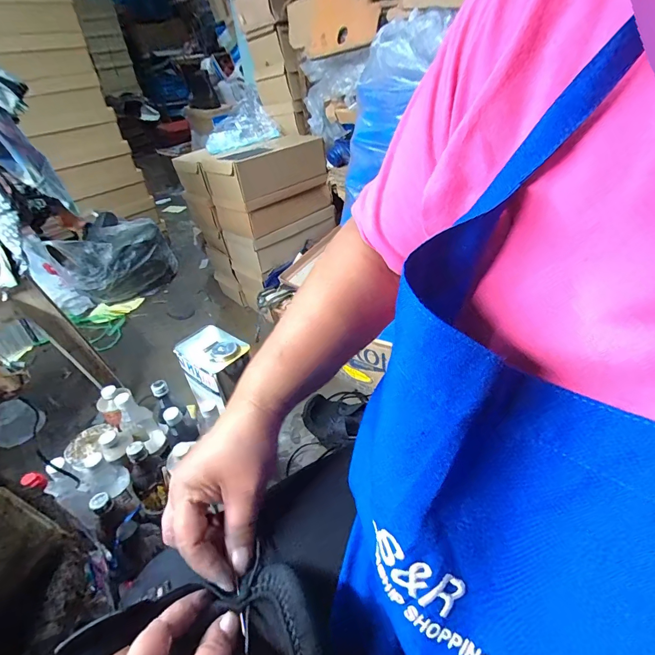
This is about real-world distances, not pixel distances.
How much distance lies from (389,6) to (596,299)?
2.849 ft

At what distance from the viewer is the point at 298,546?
10.99 inches

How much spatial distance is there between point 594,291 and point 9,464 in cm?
121.3

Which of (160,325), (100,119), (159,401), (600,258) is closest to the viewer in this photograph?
(600,258)

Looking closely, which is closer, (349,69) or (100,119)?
(349,69)

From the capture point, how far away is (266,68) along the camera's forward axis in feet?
3.810

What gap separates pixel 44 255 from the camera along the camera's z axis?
1408 millimetres

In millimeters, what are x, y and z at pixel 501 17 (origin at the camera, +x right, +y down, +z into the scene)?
(80, -142, 173)

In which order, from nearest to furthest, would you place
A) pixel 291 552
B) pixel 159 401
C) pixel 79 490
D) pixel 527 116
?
1. pixel 527 116
2. pixel 291 552
3. pixel 79 490
4. pixel 159 401

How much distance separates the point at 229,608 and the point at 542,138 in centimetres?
31.9

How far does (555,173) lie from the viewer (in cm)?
16.1

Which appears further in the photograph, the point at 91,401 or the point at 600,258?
the point at 91,401

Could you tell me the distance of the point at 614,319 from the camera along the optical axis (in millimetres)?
135

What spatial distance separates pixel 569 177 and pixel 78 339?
102.6 centimetres

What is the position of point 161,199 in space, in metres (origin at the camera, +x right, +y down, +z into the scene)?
(-1.040, -0.799, 2.371)

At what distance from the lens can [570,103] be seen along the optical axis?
0.145 metres

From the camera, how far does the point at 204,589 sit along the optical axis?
0.830ft

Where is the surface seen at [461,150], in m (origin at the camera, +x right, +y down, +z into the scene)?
(0.066, -0.088, 0.188)

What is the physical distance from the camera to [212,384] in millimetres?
797

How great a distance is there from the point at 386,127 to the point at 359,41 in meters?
0.261

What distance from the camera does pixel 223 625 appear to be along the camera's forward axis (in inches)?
9.57

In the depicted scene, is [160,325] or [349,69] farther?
[160,325]

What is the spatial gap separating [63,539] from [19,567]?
43mm
